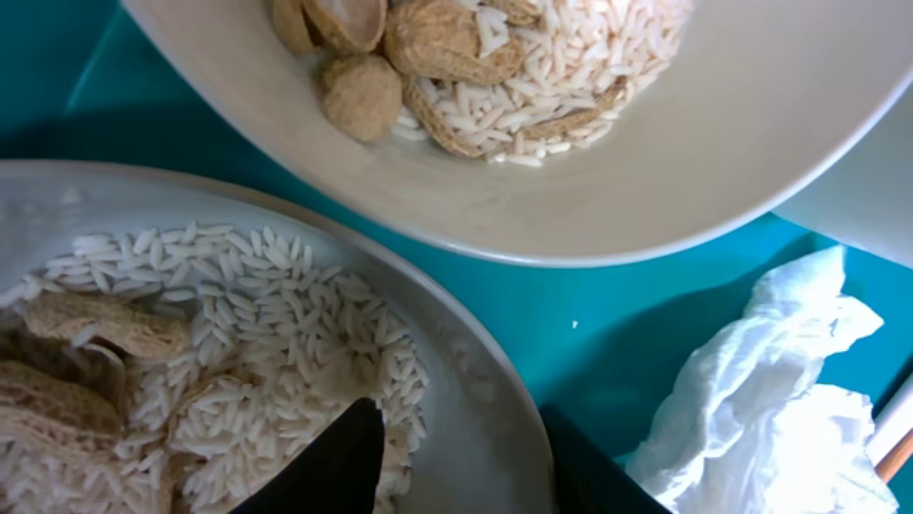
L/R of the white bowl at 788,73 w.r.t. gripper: right
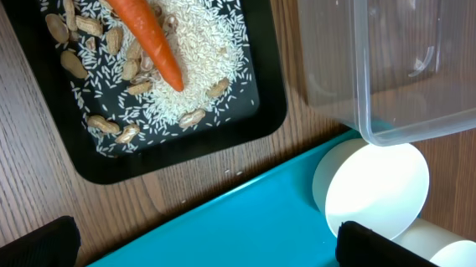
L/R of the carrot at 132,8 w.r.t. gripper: left
